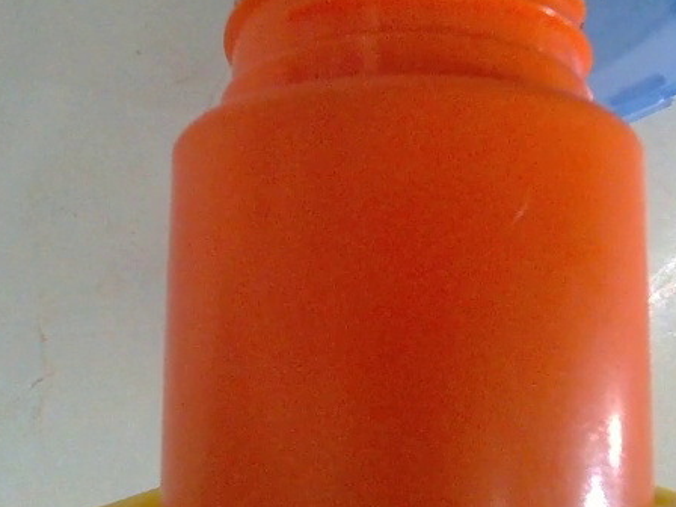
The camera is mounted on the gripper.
<question>From this vantage point, how far off is the spot at pixel (89, 429)? I need it in mm.</question>
<answer>Approximately 157 mm</answer>
<question>Give the depth of the spot at pixel (631, 6) relative to the camera. I need it in mm.</question>
<answer>Approximately 77 mm</answer>
<question>In this picture, how far from the camera is the spot at pixel (202, 33)? I need it in mm.</question>
<answer>Approximately 113 mm</answer>
<question>How far away from the viewer does the spot at pixel (8, 314) sit? I need it in mm.</question>
<answer>Approximately 147 mm</answer>
<question>What's the camera depth reading for the spot at pixel (86, 415)? I need it in mm.</question>
<answer>Approximately 155 mm</answer>
<question>Checking: how far is the spot at pixel (195, 29) from the spot at pixel (388, 257)? I need it in mm.</question>
<answer>Approximately 78 mm</answer>
